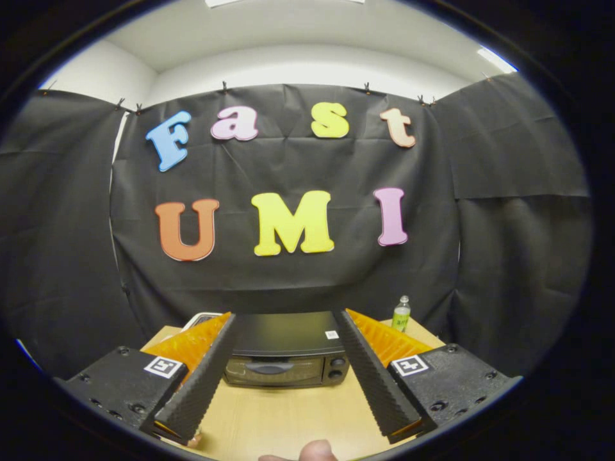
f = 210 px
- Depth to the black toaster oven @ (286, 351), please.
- The camera is separated from the black toaster oven @ (286, 351) by 39.6 cm.
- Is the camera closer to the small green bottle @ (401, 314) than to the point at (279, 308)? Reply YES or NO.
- YES
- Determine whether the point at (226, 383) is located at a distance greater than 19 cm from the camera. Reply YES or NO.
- YES
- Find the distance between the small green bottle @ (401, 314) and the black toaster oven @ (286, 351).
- The estimated distance from the black toaster oven @ (286, 351) to the small green bottle @ (401, 314) is 42.3 cm.
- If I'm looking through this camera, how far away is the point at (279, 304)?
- Relative to the camera, the point at (279, 304) sits at a depth of 84.6 cm.
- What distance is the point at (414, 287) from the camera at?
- Relative to the camera, the point at (414, 287) sits at a depth of 94.0 cm.
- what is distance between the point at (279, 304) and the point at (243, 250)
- The vector from the point at (279, 304) to the point at (243, 250) has a length of 31.0 cm.
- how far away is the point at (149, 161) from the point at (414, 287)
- The direct distance between the point at (414, 287) and the point at (149, 161) works out to 155.1 cm.
